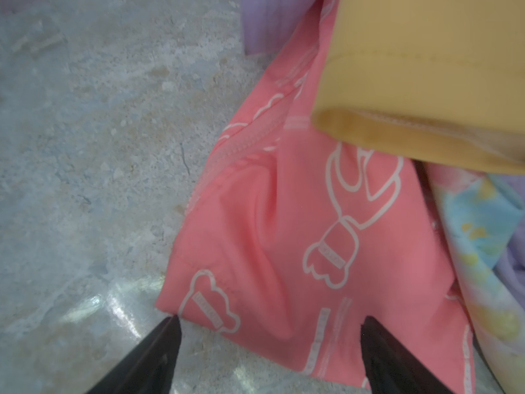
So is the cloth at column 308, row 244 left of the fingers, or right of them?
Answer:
right
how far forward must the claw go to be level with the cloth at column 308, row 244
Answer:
1.2 cm
